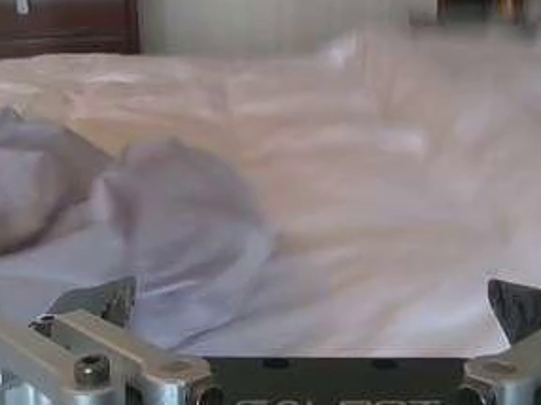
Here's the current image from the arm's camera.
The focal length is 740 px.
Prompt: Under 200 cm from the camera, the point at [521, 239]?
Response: Yes.

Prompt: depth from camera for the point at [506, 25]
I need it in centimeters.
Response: 234.9 cm.

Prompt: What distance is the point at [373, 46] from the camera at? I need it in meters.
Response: 1.648 m.

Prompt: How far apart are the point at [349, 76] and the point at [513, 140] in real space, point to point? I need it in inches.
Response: 28.3 in.

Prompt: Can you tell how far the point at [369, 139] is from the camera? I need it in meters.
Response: 1.084 m.

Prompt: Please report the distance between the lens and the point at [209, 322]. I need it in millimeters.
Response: 596 mm.

